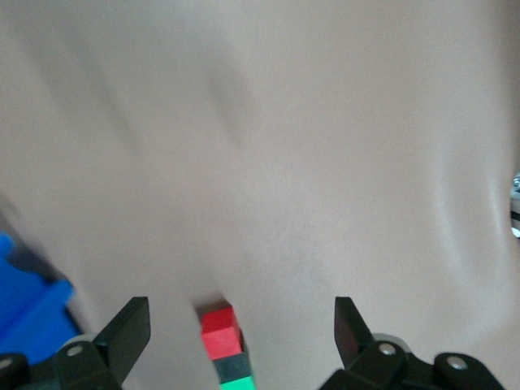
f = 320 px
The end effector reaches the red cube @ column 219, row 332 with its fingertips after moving 32 mm left, 83 mm down and 140 mm forward.
